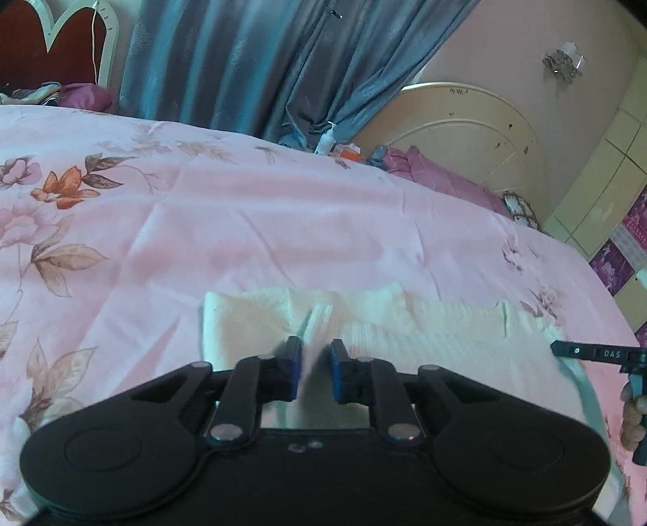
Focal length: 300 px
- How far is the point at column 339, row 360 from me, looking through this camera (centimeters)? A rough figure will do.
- Roughly 12 centimeters.
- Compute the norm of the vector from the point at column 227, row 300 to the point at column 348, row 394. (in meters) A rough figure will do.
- Roughly 0.09 meters.
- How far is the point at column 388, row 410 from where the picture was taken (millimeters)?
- Roughly 71 millimeters.
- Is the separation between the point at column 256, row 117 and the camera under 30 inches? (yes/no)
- No.
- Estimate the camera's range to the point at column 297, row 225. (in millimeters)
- Roughly 235 millimeters.
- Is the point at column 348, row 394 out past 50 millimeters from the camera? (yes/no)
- Yes.
